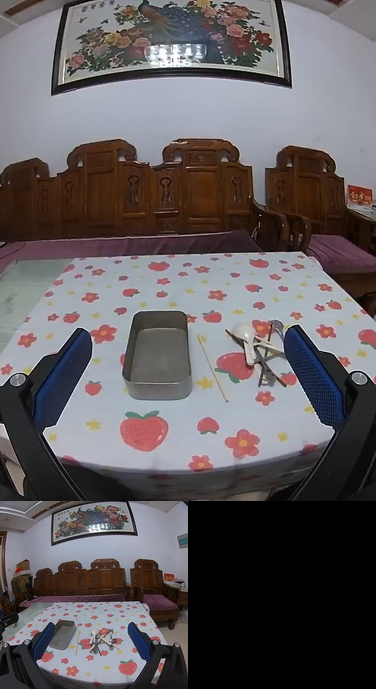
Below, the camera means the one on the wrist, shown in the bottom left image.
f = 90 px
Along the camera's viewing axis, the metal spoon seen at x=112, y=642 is 400 mm out.
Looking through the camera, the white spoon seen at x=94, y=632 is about 468 mm away.
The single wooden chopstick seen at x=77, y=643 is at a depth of 426 mm.
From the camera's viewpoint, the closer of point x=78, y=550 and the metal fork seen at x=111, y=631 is the metal fork seen at x=111, y=631.
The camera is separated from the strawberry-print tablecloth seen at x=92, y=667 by 281 mm.
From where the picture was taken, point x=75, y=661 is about 311 mm away.
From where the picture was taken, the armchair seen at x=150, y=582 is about 1413 mm away.
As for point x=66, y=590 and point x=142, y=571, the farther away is point x=66, y=590.
